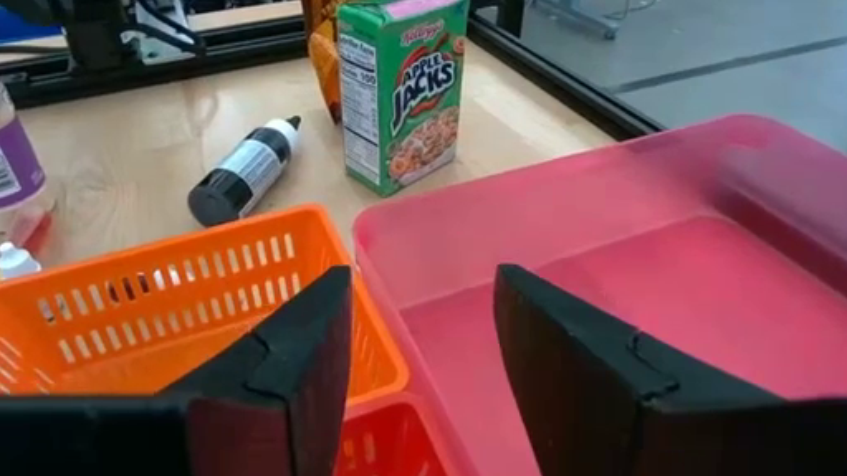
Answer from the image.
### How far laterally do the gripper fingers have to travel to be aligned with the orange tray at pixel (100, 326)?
13.9 cm to the left

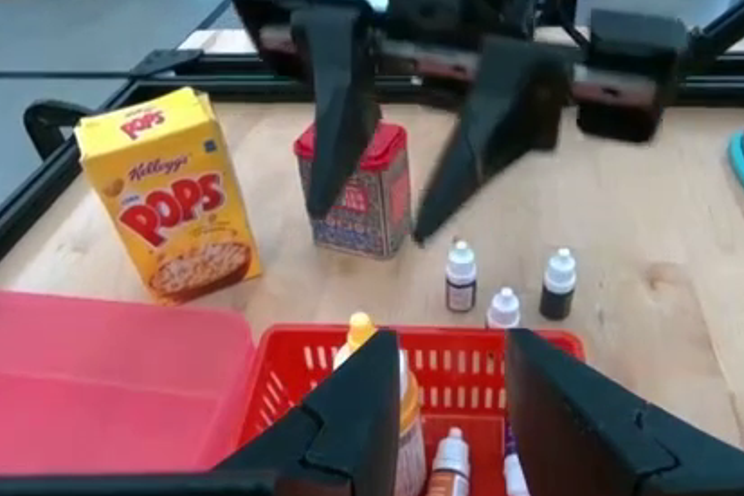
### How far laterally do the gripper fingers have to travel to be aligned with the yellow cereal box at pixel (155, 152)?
13.8 cm to the left

